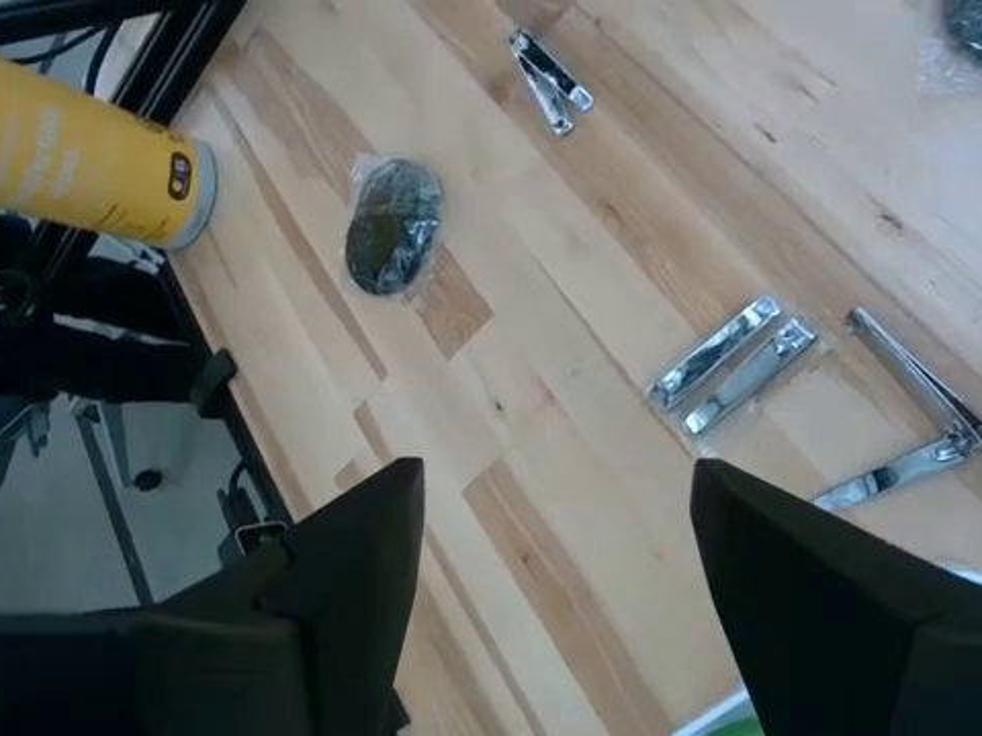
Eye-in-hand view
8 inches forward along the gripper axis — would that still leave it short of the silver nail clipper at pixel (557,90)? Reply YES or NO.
YES
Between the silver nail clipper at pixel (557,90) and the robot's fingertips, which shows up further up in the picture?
the silver nail clipper at pixel (557,90)
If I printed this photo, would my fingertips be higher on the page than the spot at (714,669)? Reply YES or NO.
YES
